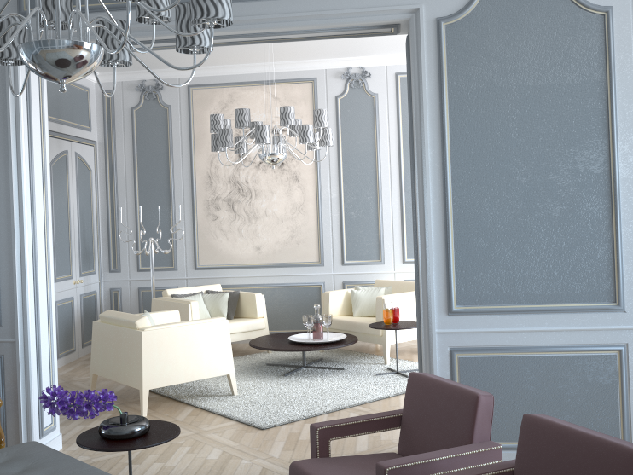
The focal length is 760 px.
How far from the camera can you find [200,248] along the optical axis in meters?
7.51

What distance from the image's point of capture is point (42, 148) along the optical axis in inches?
161

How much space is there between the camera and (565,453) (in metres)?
2.14

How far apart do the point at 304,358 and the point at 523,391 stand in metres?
2.72

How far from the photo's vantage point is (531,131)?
11.9ft

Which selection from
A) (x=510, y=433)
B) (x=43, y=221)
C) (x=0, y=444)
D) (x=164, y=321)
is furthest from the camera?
(x=164, y=321)

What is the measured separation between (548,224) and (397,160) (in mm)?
3742

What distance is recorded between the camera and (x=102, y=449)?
2.89 metres

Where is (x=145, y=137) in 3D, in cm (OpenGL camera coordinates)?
(-172, 100, -752)

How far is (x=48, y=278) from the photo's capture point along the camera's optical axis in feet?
13.5

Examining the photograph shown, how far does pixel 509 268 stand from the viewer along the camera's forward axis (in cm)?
366

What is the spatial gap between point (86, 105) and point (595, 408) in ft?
18.2

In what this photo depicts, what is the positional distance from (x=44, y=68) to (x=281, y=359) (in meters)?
4.78

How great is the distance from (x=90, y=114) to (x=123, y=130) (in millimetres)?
354

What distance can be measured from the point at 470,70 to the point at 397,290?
342cm

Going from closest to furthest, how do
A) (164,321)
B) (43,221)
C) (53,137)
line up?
(43,221) → (164,321) → (53,137)

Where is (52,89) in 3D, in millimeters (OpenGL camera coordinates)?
(-2328, 1308, -6581)

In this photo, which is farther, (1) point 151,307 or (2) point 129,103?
(2) point 129,103

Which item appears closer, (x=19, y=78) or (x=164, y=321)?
(x=19, y=78)

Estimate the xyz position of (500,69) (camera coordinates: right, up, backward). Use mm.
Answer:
(884, 809, -3632)

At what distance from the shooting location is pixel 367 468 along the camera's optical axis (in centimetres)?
271

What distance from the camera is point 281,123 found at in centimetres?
559
